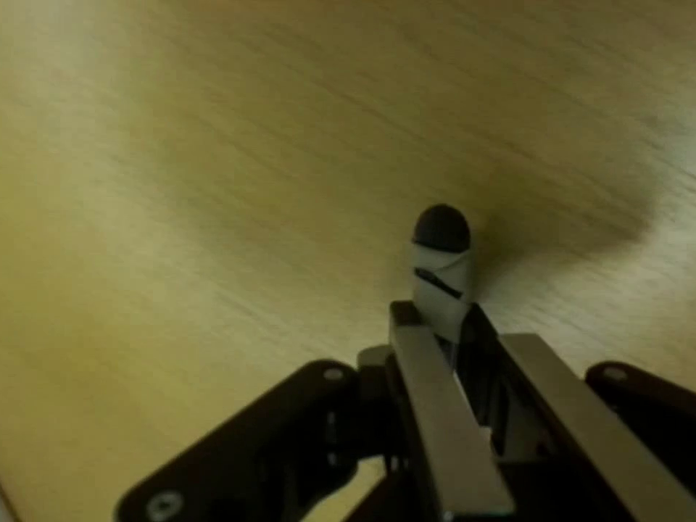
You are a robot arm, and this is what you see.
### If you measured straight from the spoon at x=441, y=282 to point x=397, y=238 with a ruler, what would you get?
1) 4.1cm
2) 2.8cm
1)

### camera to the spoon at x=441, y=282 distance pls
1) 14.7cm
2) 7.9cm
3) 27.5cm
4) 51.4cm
1)

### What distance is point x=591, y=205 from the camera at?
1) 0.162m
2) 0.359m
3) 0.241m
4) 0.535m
1)

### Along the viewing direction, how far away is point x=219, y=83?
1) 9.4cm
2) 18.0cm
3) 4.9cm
2)

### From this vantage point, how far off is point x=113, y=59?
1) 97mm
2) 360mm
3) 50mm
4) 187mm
4)

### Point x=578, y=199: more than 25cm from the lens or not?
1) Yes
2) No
2)

